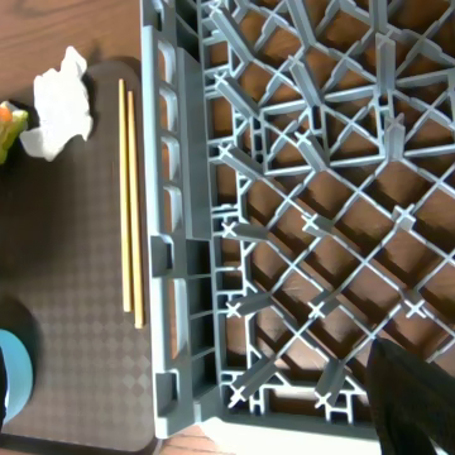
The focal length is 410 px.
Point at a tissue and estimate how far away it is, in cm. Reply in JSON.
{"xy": [61, 92], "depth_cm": 43.7}
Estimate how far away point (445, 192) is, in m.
0.292
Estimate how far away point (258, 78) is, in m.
0.360
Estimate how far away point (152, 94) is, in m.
0.302
